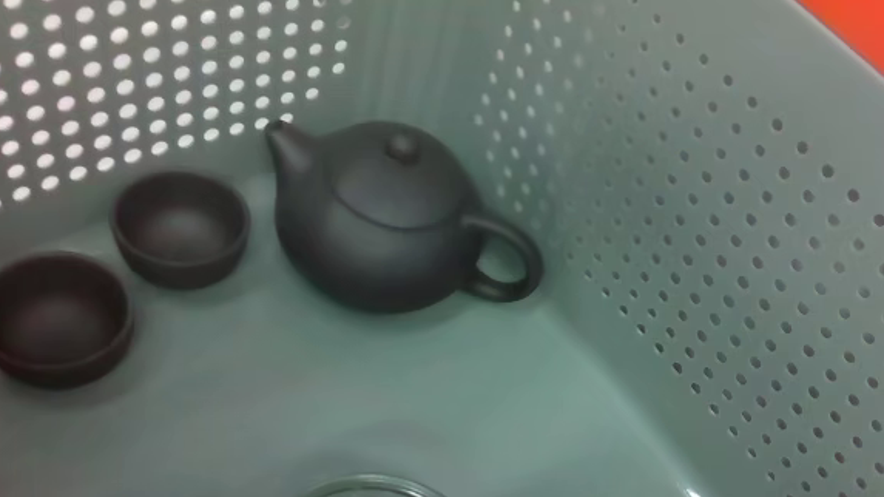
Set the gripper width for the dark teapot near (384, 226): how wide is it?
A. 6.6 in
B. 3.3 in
B

